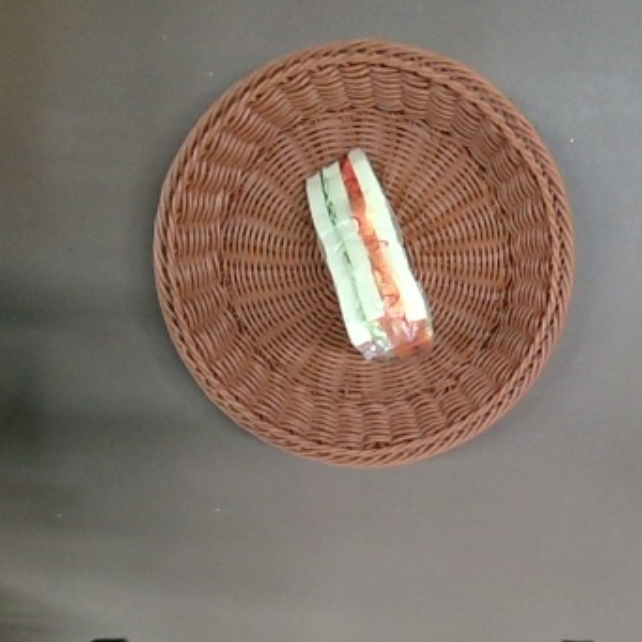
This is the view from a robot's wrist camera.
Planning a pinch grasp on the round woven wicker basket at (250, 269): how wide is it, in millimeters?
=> 289
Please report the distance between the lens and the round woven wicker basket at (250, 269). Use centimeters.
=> 54.8
